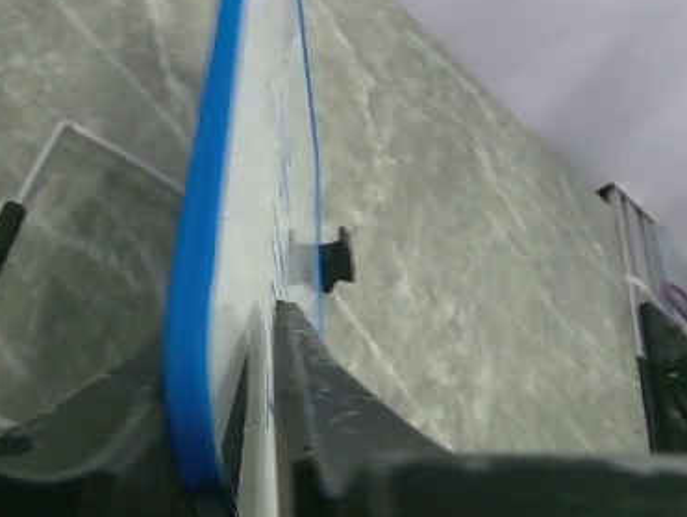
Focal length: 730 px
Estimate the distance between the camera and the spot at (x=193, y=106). 41.3 cm
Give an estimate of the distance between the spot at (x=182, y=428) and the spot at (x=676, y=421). 59.4 cm
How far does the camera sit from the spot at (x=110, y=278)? 30.9 cm
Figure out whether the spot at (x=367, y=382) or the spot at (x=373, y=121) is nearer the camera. the spot at (x=367, y=382)
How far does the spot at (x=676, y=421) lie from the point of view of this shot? 60.4 cm
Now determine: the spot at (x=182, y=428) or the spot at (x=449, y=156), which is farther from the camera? the spot at (x=449, y=156)
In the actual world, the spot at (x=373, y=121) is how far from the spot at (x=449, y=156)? 8.8 cm
